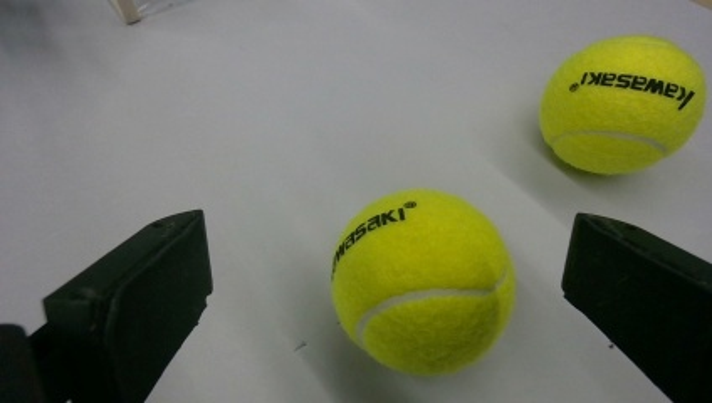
(1) If I'm looking through this camera, how far away is the tennis ball @ 424,272? In inches, please. No need to be exact.
Solution: Roughly 4 inches
(2) Tell me if the tennis ball @ 424,272 is wider than 6 inches.
Solution: Nope
